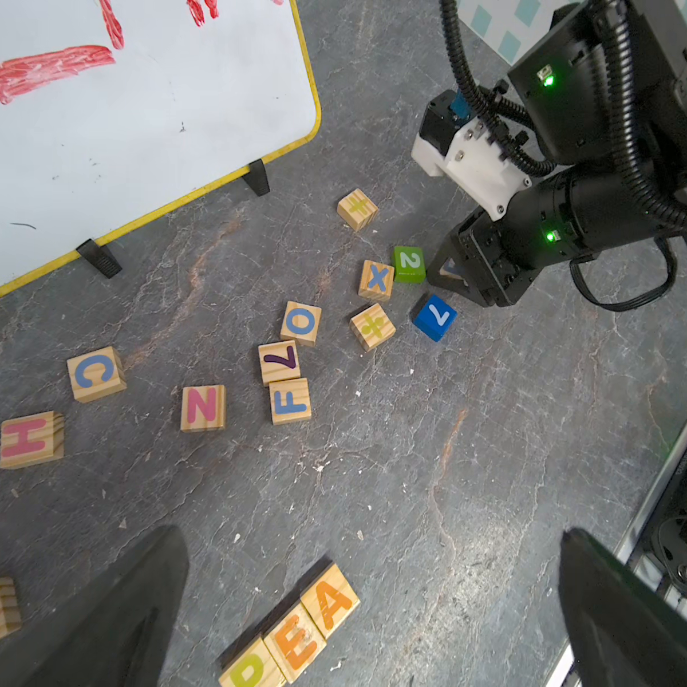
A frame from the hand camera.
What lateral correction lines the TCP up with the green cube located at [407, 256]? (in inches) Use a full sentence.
The side-to-side move that centers the gripper on the green cube located at [407, 256] is 1.5 in to the right.
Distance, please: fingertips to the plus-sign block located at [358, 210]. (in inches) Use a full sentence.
The plus-sign block located at [358, 210] sits 13.0 in from the gripper's fingertips.
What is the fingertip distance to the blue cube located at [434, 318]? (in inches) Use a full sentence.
The blue cube located at [434, 318] sits 10.8 in from the gripper's fingertips.
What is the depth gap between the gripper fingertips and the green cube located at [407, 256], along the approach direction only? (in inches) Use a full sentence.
The gripper's remaining advance to be level with the green cube located at [407, 256] is 11.9 in.
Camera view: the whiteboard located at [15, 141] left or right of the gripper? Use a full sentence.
To line up with the whiteboard located at [15, 141], the gripper must shift left.
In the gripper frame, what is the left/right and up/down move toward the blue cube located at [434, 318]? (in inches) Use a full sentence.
The sideways and vertical offset from the gripper's axis to the blue cube located at [434, 318] is 2.4 in to the right and 2.4 in down.
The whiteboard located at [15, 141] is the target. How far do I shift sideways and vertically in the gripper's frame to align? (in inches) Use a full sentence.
To line the gripper up with the whiteboard located at [15, 141] in its own frame, it should move 9.2 in to the left and 3.1 in up.
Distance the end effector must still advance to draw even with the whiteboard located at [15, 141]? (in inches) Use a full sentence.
The remaining forward travel before the fingers are even with the whiteboard located at [15, 141] is 8.6 in.
